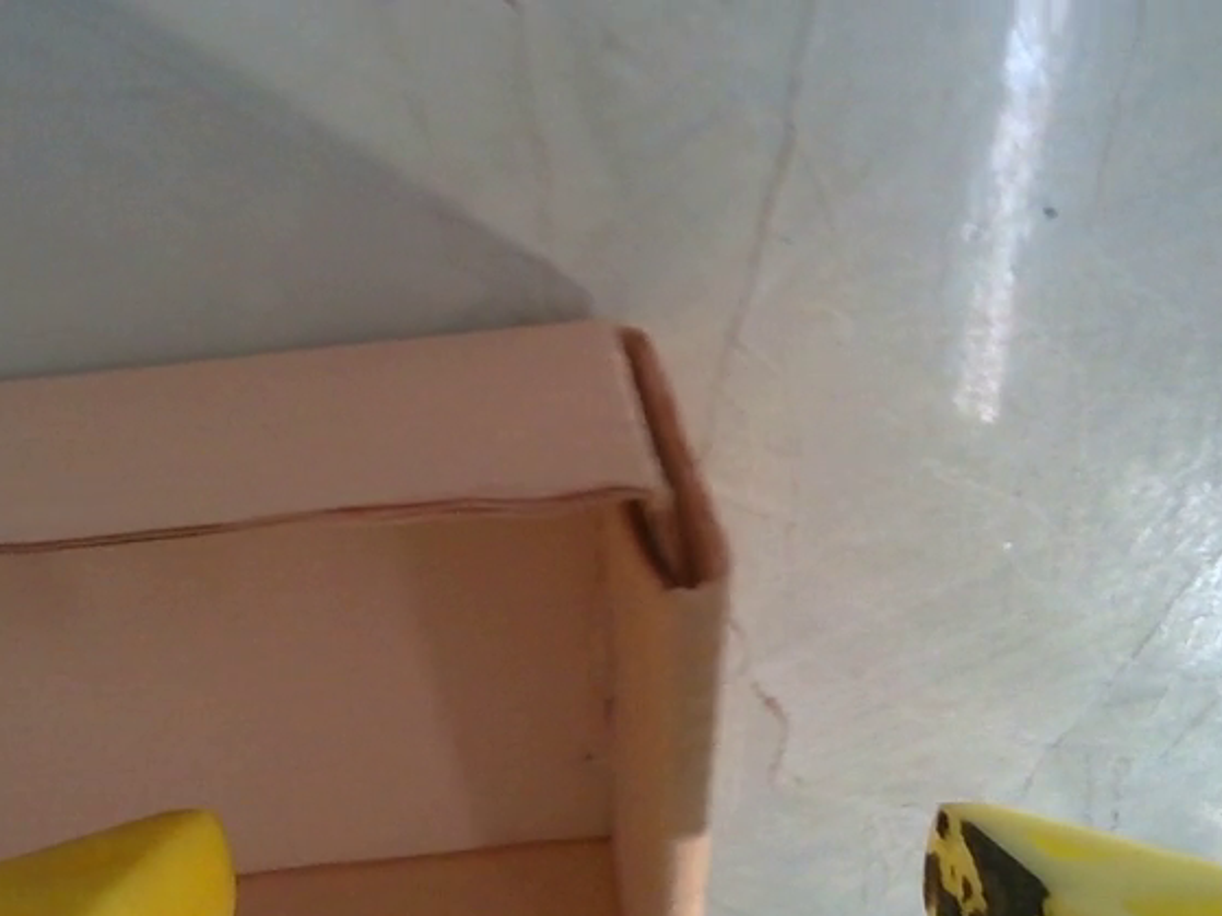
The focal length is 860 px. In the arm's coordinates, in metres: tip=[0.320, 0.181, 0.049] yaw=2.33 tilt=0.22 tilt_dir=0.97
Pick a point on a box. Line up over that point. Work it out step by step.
Box: pixel (370, 602)
Going straight down, the gripper lands at: (561, 616)
Offset right in the picture ≈ -0.026 m
Offset up in the picture ≈ 0.004 m
Picture right, in the arm's axes = (cos(yaw), sin(yaw)) = (cos(2.33), sin(2.33)) = (-0.688, 0.725)
Picture up, in the arm's axes = (-sin(yaw), cos(yaw)) = (-0.725, -0.688)
Move = offset right * picture right + offset up * picture up = -0.026 * (-0.688, 0.725) + 0.004 * (-0.725, -0.688) = (0.015, -0.022) m
New position = tip + move = (0.320, 0.181) + (0.015, -0.022) = (0.335, 0.159) m
Distance to move = sqrt(0.015^2 + (-0.022)^2) = 0.027 m
Lined up to begin with (within 0.02 m)? 0.027 >= 0.02, so no
